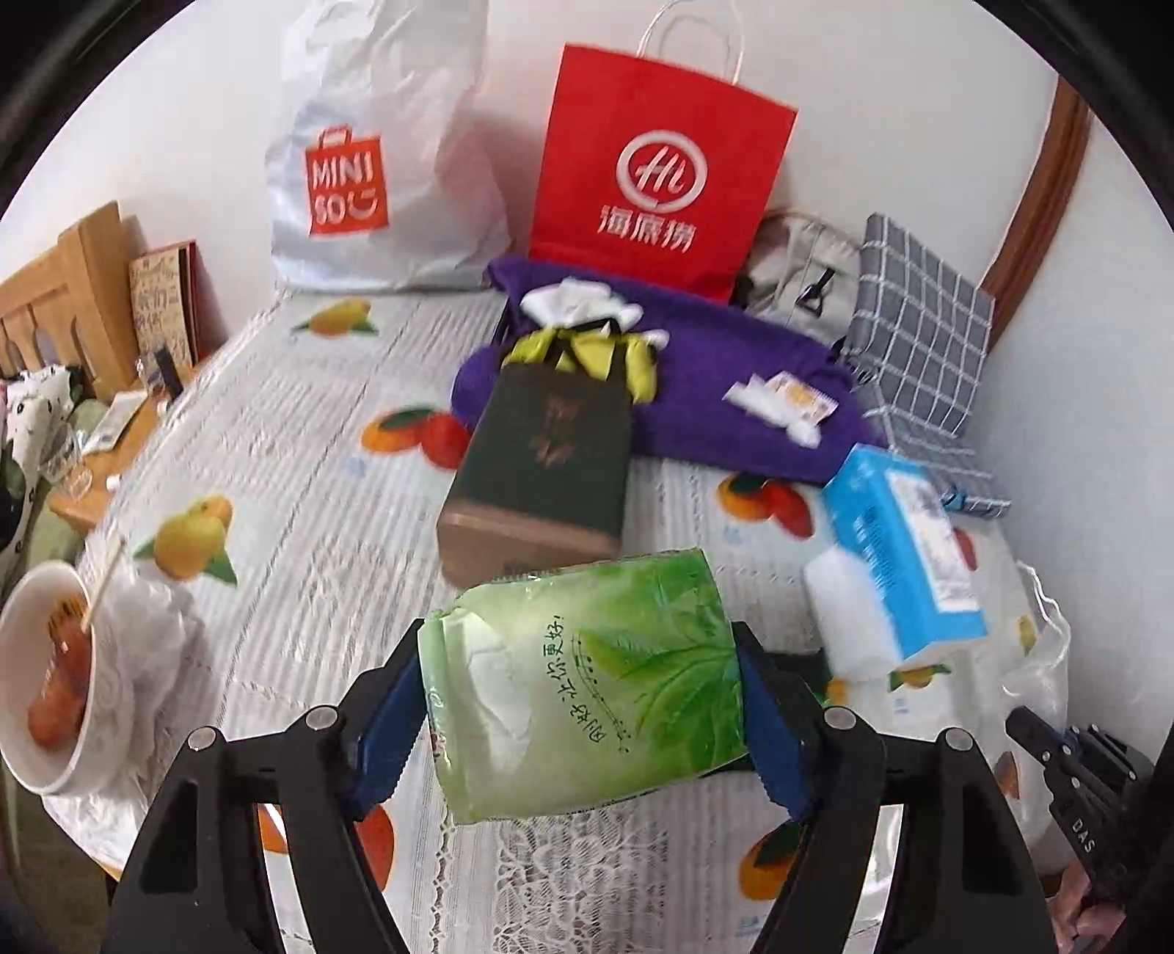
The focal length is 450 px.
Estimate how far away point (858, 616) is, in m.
0.221
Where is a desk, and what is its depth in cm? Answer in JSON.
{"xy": [309, 412], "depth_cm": 27.6}
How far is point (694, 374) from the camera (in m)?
0.380
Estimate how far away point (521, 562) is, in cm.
19.5
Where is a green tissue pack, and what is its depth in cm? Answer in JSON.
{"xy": [588, 683], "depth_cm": 9.1}
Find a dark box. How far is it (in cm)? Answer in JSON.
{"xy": [544, 463], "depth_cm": 20.4}
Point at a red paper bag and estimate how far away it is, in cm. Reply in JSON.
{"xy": [654, 169], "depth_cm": 33.2}
